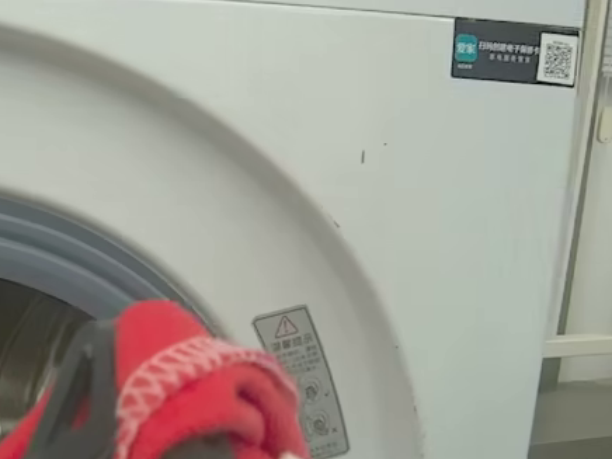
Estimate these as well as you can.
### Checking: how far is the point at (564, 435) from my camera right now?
60.3in

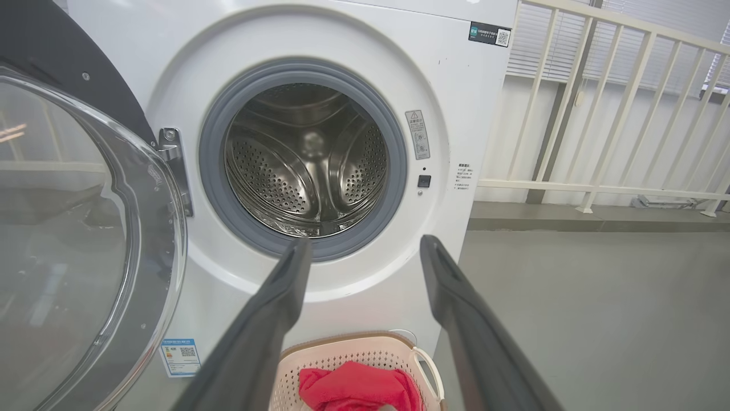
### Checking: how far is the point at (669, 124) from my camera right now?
55.1in

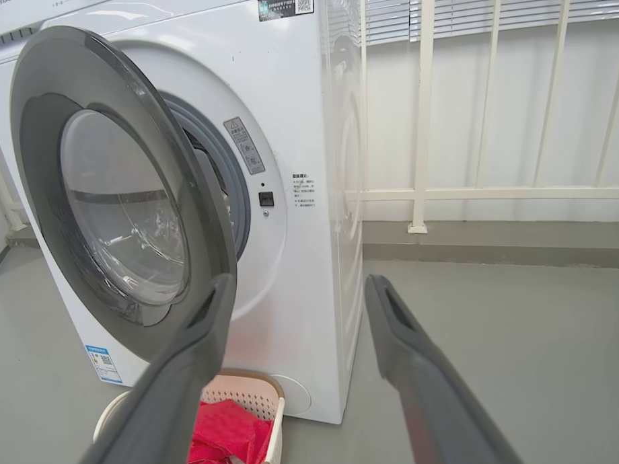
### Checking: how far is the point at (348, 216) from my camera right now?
23.3in

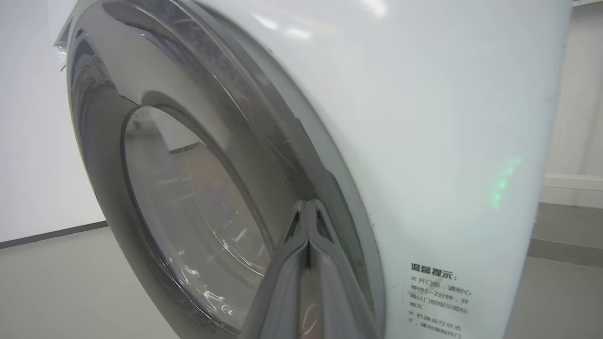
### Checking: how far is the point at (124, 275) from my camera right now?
33.9in

